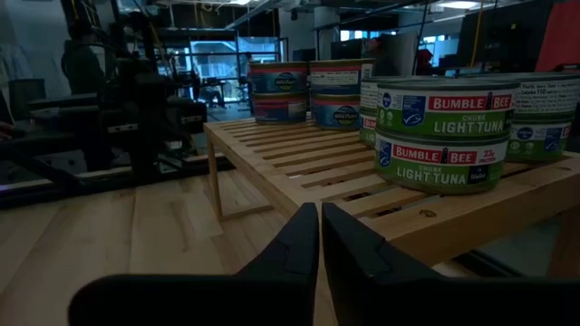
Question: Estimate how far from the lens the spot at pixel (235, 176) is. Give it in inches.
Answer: I'd say 28.4 inches.

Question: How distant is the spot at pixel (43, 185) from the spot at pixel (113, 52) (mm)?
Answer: Estimated: 560 millimetres.

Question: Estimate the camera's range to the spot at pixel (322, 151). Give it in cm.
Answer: 28.0 centimetres, roughly.

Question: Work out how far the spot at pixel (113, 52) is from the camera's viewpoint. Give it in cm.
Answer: That's 100.8 centimetres.

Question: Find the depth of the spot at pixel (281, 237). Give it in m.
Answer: Approximately 0.075 metres.

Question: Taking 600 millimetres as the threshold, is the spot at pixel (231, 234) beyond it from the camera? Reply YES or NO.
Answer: NO

